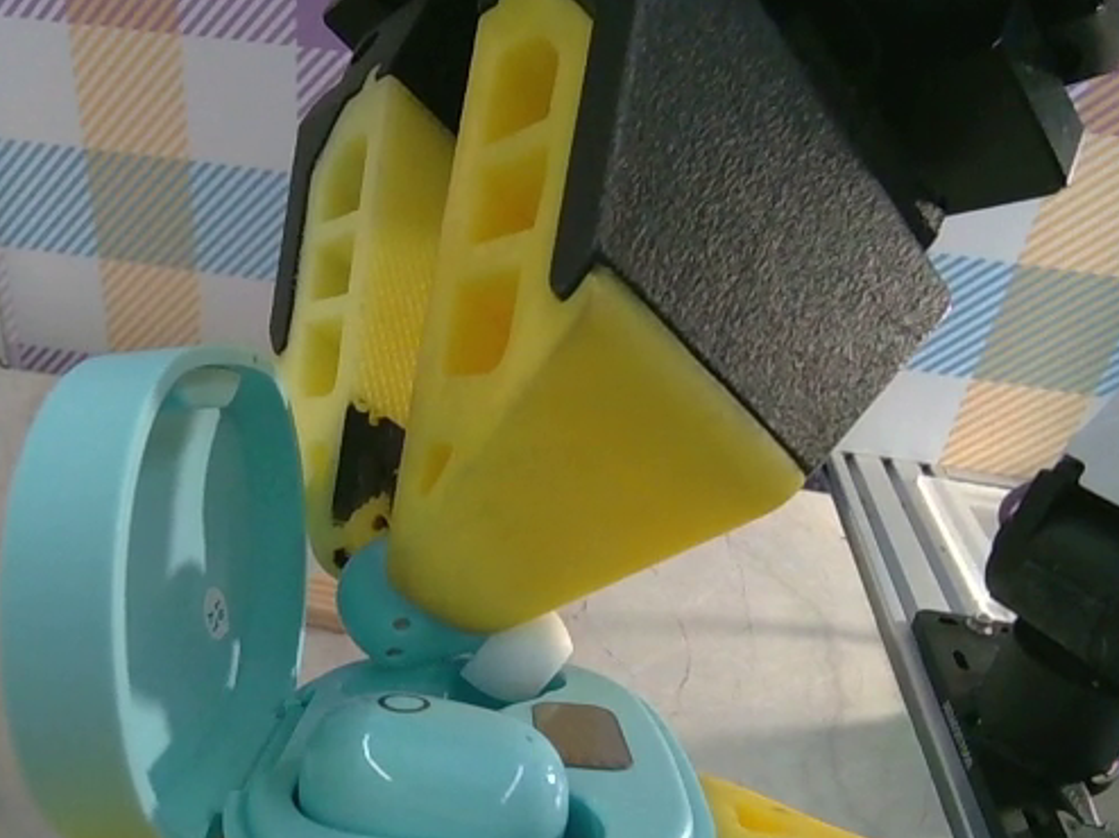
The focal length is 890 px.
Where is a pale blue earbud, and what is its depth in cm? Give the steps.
Position in the image: (456, 777)
Opposite edges: (308, 742), (567, 810)
Apparent size = √((567 − 308)² + (810 − 742)²) = 268 px
Real size ≈ 2.0 cm
Distance from the camera = focal length × real size / apparent size = 890 × 2.0 / 268 = 6.6 cm
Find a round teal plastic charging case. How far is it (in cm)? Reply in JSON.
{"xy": [152, 580], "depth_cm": 7.4}
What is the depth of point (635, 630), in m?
0.498
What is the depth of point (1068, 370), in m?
0.652
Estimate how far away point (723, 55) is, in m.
0.079
